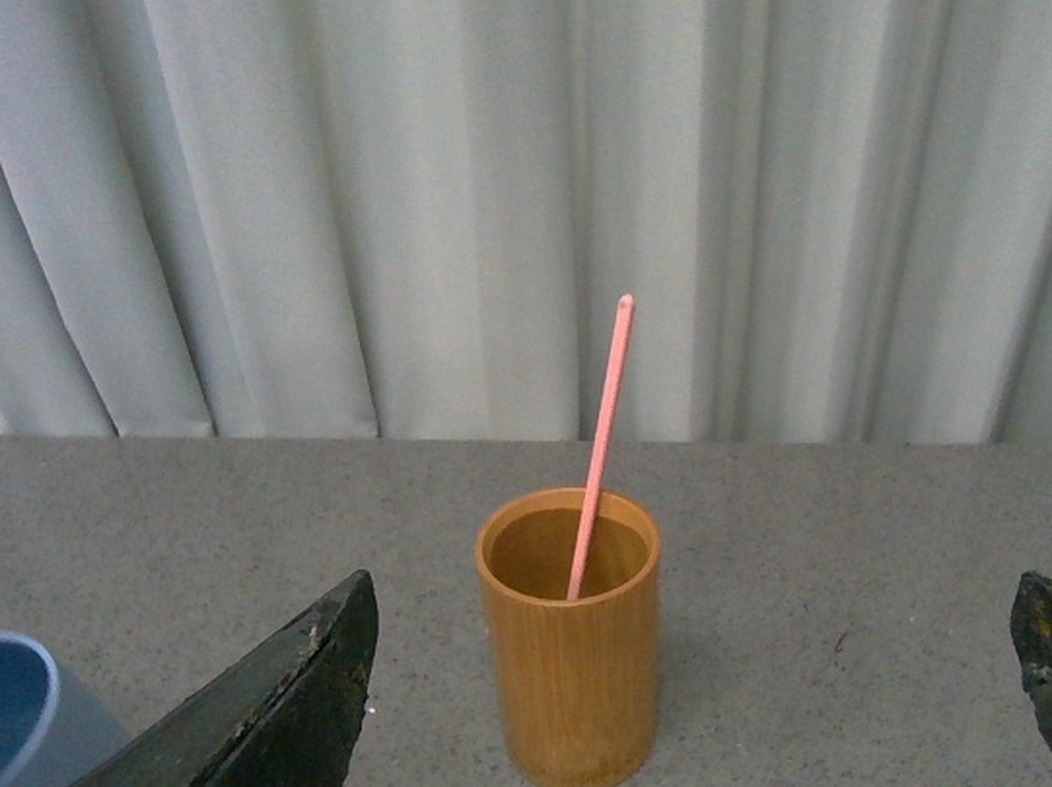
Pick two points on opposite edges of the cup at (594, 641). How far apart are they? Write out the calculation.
Physical size: about 7.5 cm
Edge pixels: (490, 641), (656, 641)
Size in the image = 656 - 490 = 166 px
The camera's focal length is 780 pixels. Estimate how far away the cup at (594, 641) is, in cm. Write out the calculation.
Depth = focal length * physical size / size in the image = 780 * 7.5 / 166 = 35.2 cm
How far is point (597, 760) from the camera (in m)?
0.364
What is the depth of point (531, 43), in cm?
50.6
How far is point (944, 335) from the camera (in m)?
0.638
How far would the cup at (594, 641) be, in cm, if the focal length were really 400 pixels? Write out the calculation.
Depth = focal length * physical size / size in the image = 400 * 7.5 / 166 = 18.1 cm
